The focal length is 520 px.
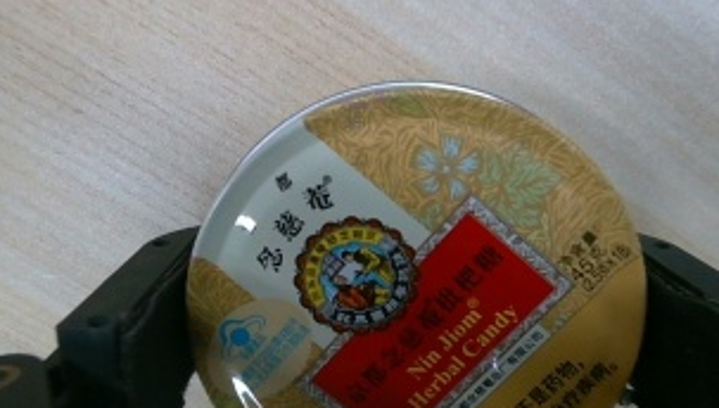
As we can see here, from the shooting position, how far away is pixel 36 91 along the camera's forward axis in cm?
9.5

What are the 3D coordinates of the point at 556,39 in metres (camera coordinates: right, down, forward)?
(0.035, -0.029, 0.092)

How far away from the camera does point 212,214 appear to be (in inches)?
2.66

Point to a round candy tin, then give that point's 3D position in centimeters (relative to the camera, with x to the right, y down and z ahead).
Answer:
[416,295], at (0.8, 1.2, 6.8)

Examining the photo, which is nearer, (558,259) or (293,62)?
(558,259)

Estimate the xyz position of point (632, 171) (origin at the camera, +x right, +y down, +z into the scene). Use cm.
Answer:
(5.1, -0.6, 9.7)

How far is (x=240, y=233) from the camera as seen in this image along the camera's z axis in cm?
6.7

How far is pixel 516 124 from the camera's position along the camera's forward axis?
6.4 cm

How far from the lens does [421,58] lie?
0.305 feet

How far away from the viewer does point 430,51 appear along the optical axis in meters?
0.09

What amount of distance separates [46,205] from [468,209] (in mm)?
82

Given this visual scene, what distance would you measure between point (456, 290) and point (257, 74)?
0.05m

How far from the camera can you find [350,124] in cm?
6.4

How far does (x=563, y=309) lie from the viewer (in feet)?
0.23

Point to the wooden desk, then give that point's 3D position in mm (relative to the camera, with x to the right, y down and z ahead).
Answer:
(32, 81), at (-60, -22, 94)

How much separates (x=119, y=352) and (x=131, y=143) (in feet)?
0.16

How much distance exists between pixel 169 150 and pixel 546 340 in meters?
0.07

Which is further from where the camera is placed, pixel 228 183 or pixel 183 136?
pixel 183 136
